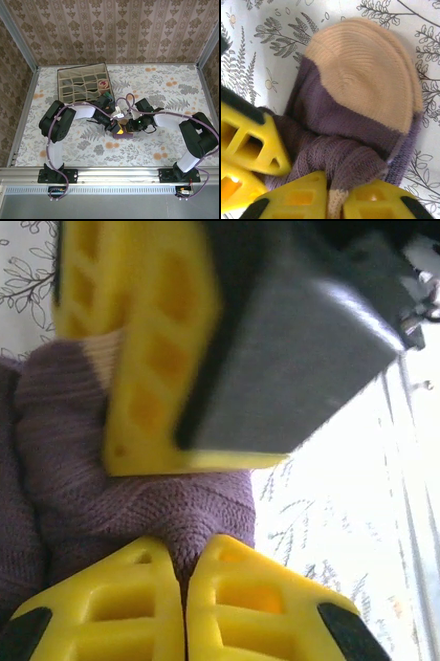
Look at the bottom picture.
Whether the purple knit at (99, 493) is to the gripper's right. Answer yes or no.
no

